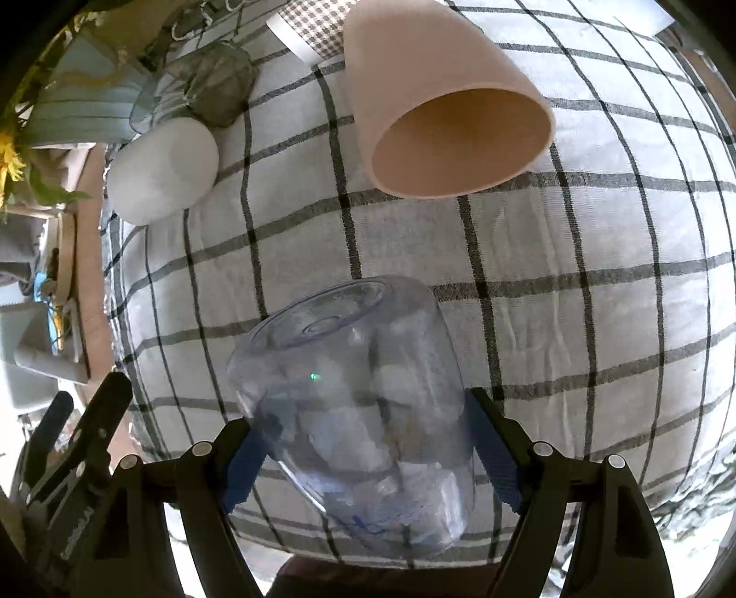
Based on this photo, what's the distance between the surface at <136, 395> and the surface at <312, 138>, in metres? The vector from the surface at <136, 395> to the surface at <312, 138> has a length of 0.291 m.
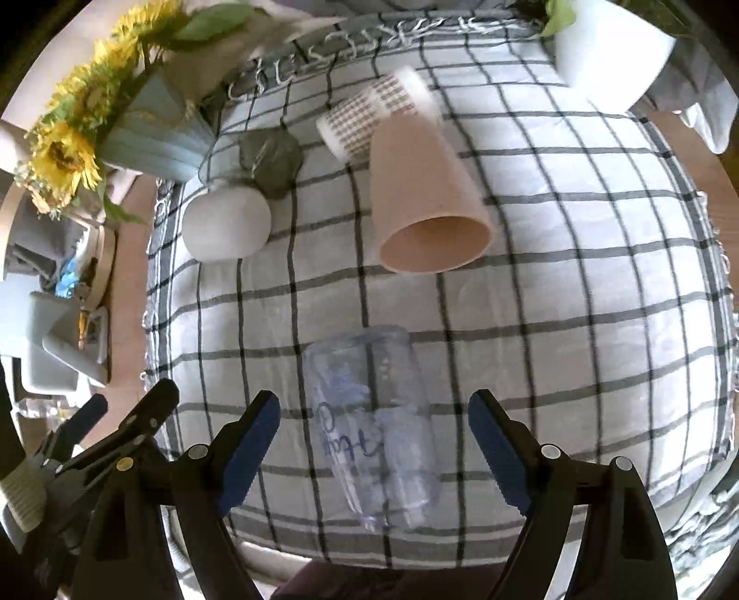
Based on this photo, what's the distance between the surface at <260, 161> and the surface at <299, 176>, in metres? The vector from the surface at <260, 161> to the surface at <299, 176> has a length of 0.051 m.
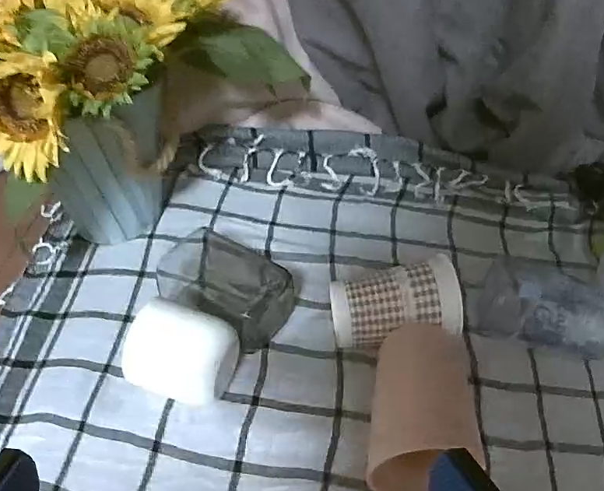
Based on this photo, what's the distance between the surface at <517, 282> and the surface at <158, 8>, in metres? The vector from the surface at <517, 282> to the surface at <158, 8> has a length of 0.345 m.
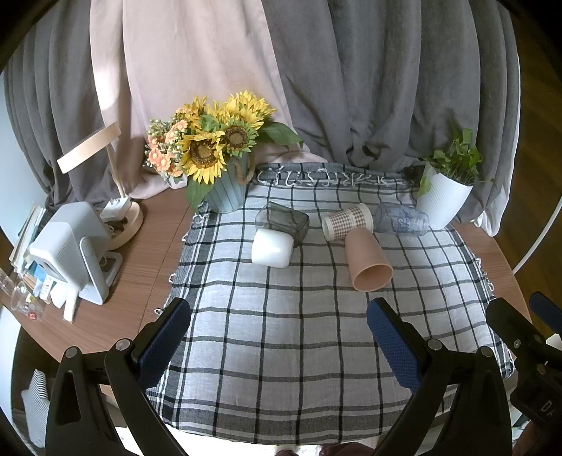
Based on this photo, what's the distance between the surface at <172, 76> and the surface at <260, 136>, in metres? The vector from the surface at <172, 76> to the surface at <260, 136> has a length of 0.271 m.
